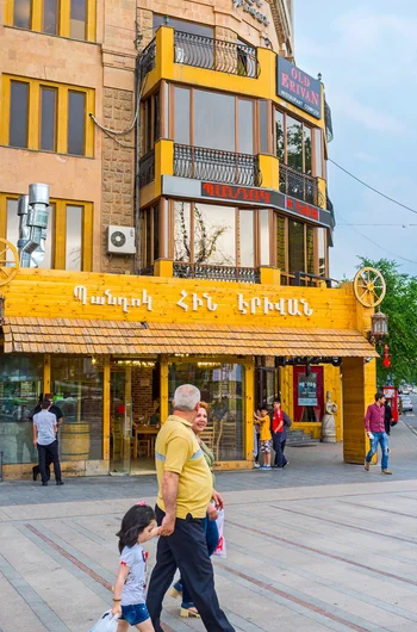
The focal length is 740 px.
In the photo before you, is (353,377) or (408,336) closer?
(353,377)

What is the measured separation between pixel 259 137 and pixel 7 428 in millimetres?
11142

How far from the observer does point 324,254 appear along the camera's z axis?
25.8 metres

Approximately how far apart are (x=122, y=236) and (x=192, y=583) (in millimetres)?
16342

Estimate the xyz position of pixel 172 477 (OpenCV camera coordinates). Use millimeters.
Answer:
(-258, 1147, 5277)

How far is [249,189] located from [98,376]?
7.68m

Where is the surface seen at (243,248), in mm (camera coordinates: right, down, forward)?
(1025, -1964, 21504)

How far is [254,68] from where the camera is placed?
22012mm

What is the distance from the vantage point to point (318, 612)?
20.8 feet

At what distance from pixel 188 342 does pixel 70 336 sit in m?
2.60

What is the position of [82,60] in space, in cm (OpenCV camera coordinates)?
(-364, -741, 2129)

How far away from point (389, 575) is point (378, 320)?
37.4 ft

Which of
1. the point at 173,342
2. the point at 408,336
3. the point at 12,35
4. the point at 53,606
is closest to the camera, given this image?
the point at 53,606

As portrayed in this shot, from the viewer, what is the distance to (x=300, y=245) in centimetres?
2360

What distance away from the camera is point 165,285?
1704cm

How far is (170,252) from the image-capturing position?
20334mm

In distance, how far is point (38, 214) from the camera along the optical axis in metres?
18.7

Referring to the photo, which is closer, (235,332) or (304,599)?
(304,599)

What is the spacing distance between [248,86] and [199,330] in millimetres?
8395

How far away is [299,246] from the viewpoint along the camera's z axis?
23.5 meters

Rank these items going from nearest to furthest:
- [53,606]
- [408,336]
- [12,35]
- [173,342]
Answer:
[53,606] < [173,342] < [12,35] < [408,336]

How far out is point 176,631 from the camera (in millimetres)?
6002

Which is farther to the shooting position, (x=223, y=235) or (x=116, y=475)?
(x=223, y=235)
